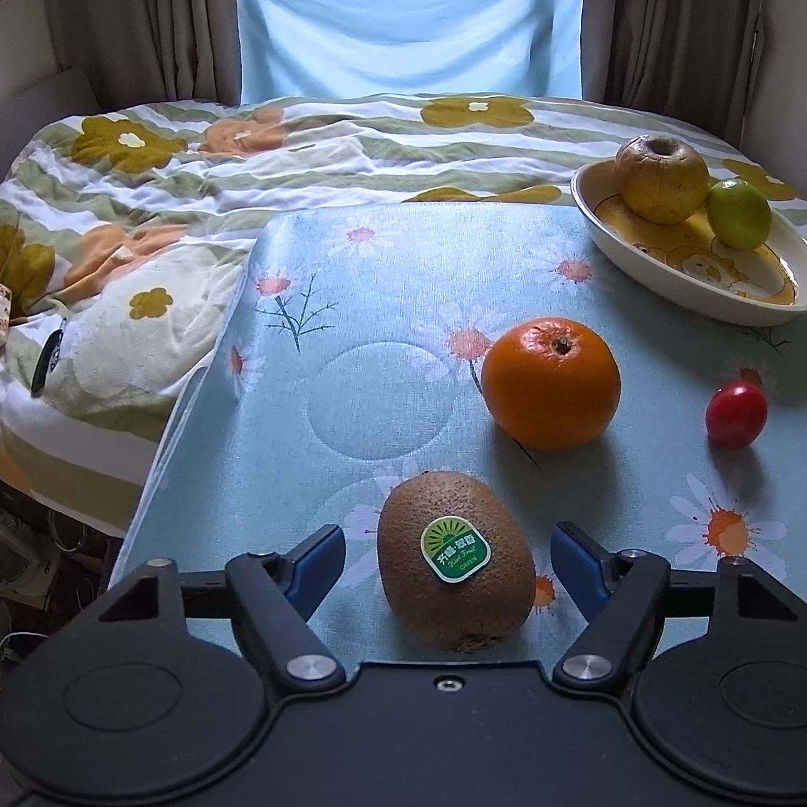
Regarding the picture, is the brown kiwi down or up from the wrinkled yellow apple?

Down

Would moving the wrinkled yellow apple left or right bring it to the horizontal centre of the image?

Left

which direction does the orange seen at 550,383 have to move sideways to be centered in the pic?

Left

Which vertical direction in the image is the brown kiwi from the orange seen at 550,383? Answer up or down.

Down

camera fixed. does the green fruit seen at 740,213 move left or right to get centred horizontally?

Left

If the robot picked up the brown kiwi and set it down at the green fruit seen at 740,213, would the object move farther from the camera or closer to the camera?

Farther

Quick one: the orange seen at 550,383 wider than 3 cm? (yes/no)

Yes

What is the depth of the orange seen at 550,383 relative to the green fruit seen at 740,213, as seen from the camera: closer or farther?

Closer

